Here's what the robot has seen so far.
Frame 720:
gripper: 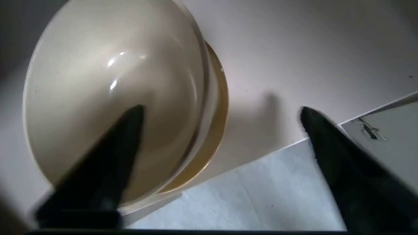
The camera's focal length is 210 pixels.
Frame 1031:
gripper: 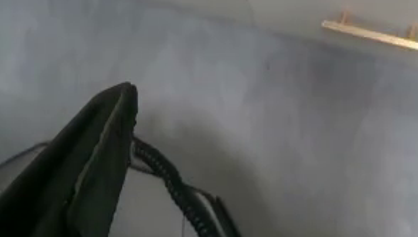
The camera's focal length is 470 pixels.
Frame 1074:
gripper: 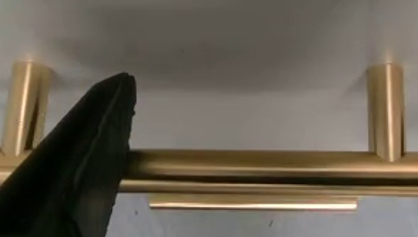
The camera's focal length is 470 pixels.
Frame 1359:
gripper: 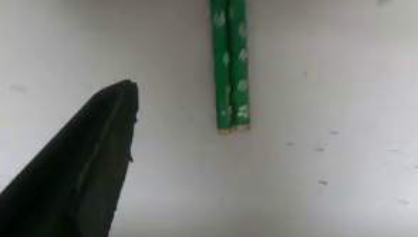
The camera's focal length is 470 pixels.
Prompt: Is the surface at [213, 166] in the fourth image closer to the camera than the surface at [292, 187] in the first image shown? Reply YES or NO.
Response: YES

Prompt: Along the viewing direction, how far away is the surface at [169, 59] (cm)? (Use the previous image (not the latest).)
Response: 14.4 centimetres

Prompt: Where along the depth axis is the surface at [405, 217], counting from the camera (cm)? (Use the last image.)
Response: 23.3 centimetres

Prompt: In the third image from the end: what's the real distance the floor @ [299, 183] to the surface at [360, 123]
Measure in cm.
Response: 14.3 centimetres

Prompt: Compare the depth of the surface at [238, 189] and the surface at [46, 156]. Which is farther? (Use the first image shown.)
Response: The surface at [238, 189]

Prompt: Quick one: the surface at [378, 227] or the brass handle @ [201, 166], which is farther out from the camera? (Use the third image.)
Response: The surface at [378, 227]

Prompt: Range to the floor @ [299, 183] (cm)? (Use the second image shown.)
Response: 75.2 centimetres

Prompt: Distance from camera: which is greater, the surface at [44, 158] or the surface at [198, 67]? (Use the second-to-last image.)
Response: The surface at [198, 67]

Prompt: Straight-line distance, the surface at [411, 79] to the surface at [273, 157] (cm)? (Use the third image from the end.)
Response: 27.0 centimetres

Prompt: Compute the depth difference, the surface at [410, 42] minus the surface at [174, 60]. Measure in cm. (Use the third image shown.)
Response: -2.6 centimetres

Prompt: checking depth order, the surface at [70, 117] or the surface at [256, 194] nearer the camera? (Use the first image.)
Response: The surface at [70, 117]

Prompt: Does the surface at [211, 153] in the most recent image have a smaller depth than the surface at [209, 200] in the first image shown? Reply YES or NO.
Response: YES

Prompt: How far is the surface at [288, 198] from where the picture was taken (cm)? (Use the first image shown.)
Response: 52.9 centimetres

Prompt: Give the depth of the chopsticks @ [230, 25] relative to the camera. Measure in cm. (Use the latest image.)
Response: 20.0 centimetres

